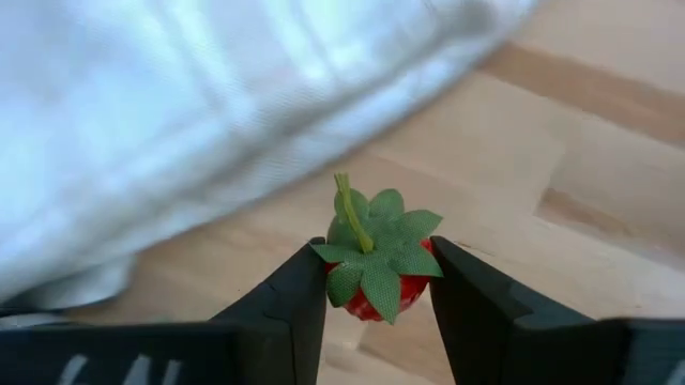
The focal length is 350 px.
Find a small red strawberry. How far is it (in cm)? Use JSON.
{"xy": [376, 280], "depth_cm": 8.7}
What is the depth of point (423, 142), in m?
0.141
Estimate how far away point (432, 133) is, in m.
0.140
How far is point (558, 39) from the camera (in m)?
0.127
